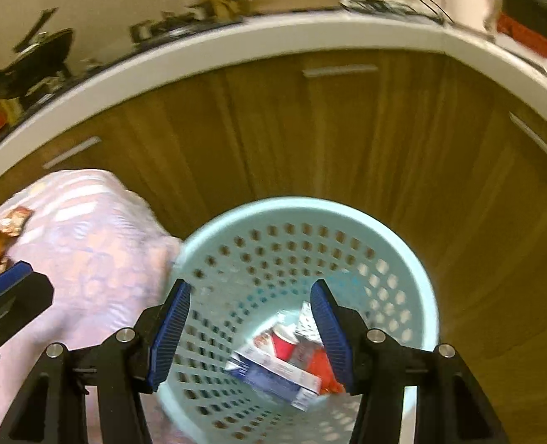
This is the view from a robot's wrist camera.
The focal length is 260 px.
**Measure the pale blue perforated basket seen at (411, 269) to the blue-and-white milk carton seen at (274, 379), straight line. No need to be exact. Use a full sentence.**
The distance from the pale blue perforated basket seen at (411, 269) to the blue-and-white milk carton seen at (274, 379) is 0.24 metres.

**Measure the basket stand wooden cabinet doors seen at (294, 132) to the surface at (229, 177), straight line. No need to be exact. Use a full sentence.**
The distance from the basket stand wooden cabinet doors seen at (294, 132) to the surface at (229, 177) is 0.16 metres.

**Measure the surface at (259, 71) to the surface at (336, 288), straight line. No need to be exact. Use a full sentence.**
The distance from the surface at (259, 71) to the surface at (336, 288) is 0.35 metres.

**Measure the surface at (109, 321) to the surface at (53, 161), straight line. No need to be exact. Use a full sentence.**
The distance from the surface at (109, 321) to the surface at (53, 161) is 0.38 metres.

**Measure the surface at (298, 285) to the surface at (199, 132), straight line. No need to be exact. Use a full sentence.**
The distance from the surface at (298, 285) to the surface at (199, 132) is 0.30 metres.

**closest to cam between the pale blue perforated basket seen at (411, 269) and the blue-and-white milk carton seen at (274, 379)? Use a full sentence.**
Of the pale blue perforated basket seen at (411, 269) and the blue-and-white milk carton seen at (274, 379), the camera is closer to the pale blue perforated basket.

